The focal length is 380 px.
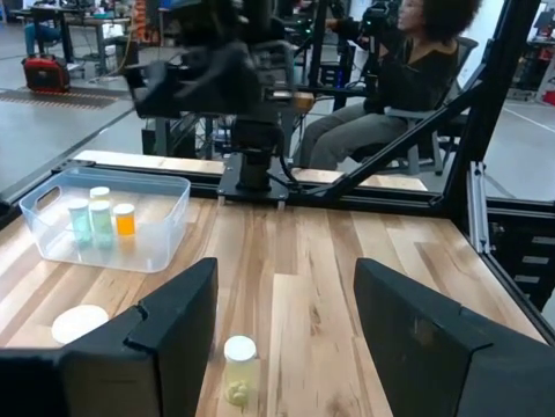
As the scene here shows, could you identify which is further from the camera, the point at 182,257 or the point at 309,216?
the point at 309,216

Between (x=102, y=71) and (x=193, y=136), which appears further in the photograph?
(x=102, y=71)

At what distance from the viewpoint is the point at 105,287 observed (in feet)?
1.511

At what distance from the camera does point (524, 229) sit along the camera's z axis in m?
0.712

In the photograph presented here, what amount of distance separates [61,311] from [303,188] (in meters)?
0.456

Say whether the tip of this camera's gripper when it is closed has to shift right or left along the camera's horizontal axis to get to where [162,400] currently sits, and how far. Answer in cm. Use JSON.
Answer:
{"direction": "left", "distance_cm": 2.3}

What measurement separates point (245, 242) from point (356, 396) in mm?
282

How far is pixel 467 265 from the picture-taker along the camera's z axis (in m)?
0.584

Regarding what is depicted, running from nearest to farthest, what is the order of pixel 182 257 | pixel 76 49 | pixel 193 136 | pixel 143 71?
1. pixel 143 71
2. pixel 182 257
3. pixel 193 136
4. pixel 76 49

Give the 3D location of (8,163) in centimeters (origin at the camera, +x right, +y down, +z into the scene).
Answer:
(-199.8, -33.1, 266.5)

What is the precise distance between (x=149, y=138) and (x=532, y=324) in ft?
6.473

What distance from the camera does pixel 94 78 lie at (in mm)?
5017

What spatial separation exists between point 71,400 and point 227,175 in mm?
712

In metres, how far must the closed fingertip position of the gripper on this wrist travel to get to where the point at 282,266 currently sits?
0.431

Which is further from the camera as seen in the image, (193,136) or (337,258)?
(193,136)

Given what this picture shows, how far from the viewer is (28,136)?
3.192m

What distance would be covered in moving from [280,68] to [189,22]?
0.325ft

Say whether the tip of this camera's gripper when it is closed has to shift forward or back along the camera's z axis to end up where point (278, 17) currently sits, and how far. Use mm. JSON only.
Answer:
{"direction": "forward", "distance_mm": 254}

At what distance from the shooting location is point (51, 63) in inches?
169.88

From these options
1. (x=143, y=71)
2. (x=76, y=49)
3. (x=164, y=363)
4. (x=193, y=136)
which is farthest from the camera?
(x=76, y=49)

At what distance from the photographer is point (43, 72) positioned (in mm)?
4336

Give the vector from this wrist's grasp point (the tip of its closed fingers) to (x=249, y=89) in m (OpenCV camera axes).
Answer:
(-0.032, -0.134, 0.252)

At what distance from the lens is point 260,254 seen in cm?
56.0

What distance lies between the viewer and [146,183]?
67.6cm

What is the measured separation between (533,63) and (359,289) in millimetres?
6348

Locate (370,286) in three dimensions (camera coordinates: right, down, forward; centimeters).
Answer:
(2.4, 2.0, 9.6)

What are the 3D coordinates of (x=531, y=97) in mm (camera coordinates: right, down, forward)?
(3519, -1533, 5339)
